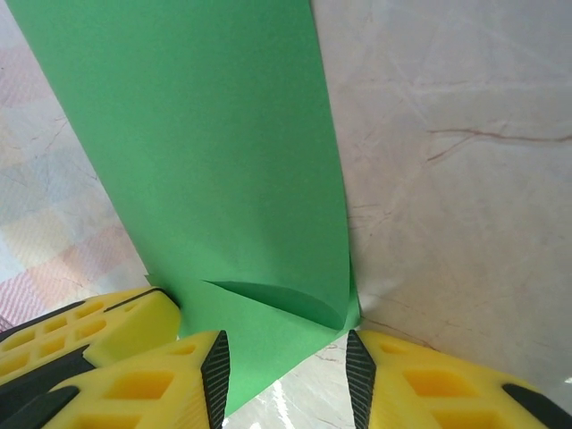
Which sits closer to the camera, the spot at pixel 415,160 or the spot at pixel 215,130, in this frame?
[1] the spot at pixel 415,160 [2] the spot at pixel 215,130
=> 1
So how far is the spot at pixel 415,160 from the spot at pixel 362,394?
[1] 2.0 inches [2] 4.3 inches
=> 1
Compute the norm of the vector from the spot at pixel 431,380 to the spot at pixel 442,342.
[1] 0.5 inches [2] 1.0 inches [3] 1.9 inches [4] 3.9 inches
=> 1
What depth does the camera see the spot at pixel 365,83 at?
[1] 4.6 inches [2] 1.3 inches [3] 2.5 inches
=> 3
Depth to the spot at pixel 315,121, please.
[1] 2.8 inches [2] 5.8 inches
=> 1
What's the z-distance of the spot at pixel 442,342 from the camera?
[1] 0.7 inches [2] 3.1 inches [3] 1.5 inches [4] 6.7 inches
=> 2
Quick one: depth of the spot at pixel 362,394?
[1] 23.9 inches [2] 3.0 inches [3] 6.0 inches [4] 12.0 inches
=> 2
